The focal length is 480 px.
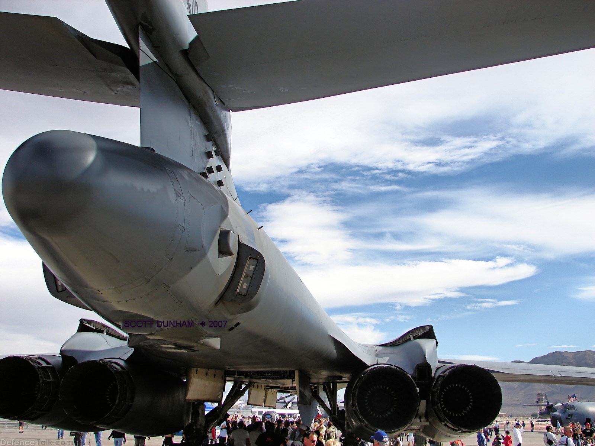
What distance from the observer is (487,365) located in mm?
8648

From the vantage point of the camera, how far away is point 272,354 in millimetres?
5707

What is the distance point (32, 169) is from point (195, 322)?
66.6 inches

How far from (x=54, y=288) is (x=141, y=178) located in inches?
57.4

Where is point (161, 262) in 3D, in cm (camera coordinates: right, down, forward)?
(-85, 24, 299)

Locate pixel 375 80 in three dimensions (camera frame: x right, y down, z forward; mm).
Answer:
(618, -1137, 3840)

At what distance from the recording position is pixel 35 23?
3.47 metres

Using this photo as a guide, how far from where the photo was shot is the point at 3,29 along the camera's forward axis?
346 cm

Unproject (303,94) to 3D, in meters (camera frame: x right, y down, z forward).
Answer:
(0.05, -1.10, 4.11)

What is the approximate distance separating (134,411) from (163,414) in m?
0.53

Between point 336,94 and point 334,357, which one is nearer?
point 336,94

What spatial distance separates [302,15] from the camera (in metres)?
3.33

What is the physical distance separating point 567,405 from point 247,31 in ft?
104

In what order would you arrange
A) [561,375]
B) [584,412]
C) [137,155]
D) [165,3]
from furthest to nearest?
[584,412]
[561,375]
[165,3]
[137,155]

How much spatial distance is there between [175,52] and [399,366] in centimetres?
509

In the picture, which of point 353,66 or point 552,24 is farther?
point 353,66

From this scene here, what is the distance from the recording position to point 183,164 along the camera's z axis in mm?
3555

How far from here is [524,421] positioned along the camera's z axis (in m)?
63.6

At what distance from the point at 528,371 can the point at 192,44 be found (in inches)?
317

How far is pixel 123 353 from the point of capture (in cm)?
641

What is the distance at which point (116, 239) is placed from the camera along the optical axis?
2709 mm

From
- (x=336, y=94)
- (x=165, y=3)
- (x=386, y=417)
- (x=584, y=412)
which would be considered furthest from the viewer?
(x=584, y=412)

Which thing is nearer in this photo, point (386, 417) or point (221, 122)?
point (221, 122)
